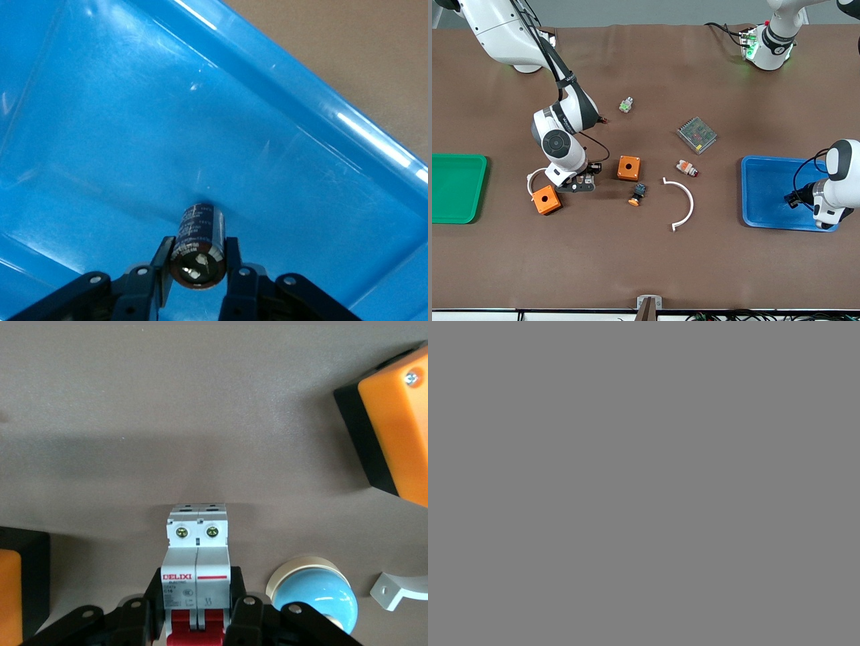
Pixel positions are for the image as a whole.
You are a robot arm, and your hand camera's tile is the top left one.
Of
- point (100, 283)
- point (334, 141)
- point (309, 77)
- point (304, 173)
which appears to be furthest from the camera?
point (304, 173)

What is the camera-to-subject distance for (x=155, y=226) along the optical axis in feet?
0.63

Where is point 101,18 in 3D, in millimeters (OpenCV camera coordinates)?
(-65, -81, 144)

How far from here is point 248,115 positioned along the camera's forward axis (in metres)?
0.16

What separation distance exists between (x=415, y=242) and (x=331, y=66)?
5.80 inches

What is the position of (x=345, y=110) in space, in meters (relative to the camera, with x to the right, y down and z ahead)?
(0.067, -0.028, 0.134)

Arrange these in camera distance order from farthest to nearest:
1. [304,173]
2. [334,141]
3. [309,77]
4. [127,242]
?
[127,242], [304,173], [334,141], [309,77]

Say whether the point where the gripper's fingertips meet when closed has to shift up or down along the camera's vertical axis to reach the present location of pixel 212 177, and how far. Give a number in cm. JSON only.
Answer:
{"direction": "up", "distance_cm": 5.2}

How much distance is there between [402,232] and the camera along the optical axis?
0.628 feet

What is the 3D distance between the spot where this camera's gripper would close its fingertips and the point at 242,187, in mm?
56

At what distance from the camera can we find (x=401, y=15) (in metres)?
0.14

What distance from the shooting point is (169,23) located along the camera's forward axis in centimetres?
14.1

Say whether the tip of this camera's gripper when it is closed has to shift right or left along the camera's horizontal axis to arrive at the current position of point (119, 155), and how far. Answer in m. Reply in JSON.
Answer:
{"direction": "left", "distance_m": 0.054}

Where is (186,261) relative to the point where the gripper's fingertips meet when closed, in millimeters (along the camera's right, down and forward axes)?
(-5, -10, -27)

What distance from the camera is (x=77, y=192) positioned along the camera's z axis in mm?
183

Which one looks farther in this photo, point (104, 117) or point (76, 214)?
point (76, 214)

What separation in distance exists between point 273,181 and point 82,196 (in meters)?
0.14

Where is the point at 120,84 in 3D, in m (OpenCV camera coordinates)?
(-0.058, -0.048, 0.157)

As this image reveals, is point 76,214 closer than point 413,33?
No

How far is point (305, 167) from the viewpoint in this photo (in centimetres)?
17.5

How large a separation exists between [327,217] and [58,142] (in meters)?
0.19

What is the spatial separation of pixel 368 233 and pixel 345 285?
51 mm

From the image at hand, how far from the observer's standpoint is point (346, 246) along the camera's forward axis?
197mm

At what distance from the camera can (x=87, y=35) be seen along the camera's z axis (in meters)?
0.15

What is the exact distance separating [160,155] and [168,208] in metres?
0.04

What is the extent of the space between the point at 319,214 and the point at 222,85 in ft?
0.38

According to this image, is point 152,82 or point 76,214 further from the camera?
point 76,214
